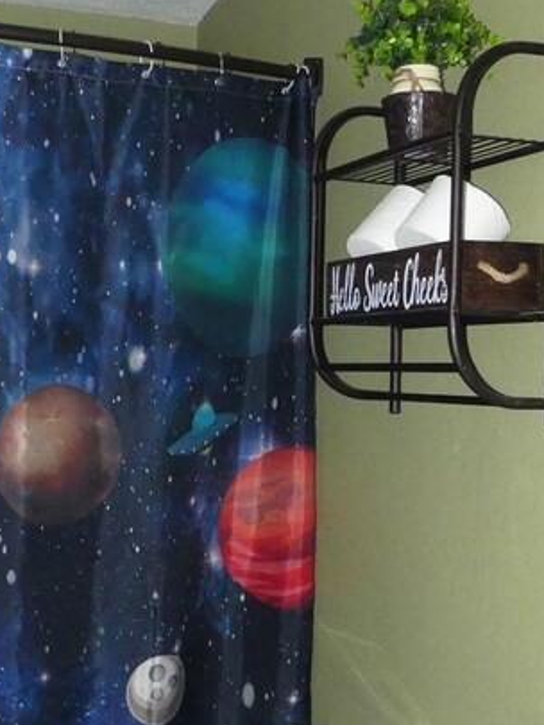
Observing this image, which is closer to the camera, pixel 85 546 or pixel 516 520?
pixel 516 520

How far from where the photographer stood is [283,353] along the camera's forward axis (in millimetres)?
2155

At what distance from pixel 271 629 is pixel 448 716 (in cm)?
52

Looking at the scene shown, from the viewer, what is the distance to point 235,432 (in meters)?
2.12

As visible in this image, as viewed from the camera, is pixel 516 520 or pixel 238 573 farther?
pixel 238 573

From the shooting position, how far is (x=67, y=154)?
6.55 ft

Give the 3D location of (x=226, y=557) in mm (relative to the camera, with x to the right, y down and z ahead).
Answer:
(-87, 371, 2108)

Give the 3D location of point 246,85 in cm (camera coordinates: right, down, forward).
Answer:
(-5, -51, 213)

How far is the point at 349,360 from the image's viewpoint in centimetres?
205

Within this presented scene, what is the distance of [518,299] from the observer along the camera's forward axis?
147cm

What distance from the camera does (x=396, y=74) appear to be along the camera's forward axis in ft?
5.38

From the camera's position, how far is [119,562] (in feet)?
6.63

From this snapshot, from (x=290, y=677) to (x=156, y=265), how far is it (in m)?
0.83

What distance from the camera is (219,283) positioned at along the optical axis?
2.09 m

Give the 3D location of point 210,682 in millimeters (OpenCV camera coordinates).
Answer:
(-118, 615, 2110)

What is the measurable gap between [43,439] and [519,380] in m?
0.86

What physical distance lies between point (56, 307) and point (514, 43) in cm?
92

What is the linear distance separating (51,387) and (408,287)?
0.74m

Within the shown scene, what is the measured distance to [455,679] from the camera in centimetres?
169

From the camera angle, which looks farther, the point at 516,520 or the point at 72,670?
the point at 72,670

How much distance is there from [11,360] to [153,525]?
40 centimetres
